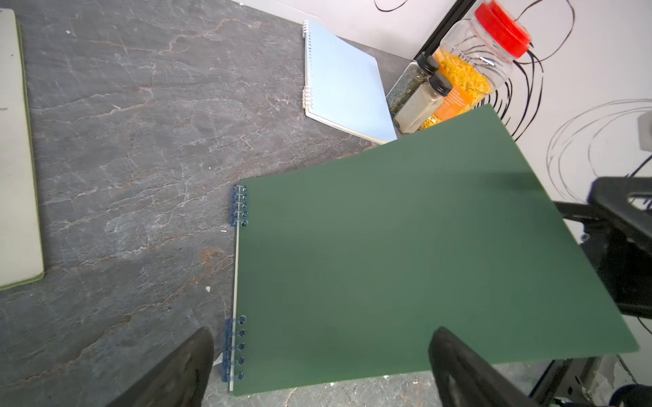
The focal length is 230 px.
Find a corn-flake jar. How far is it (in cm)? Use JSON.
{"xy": [481, 47], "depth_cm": 39.3}
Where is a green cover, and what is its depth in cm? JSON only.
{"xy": [404, 239], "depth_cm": 18.8}
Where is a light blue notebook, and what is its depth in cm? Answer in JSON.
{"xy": [345, 102], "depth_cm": 41.7}
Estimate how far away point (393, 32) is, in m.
0.62
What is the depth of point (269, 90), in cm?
35.3
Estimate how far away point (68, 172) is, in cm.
19.7
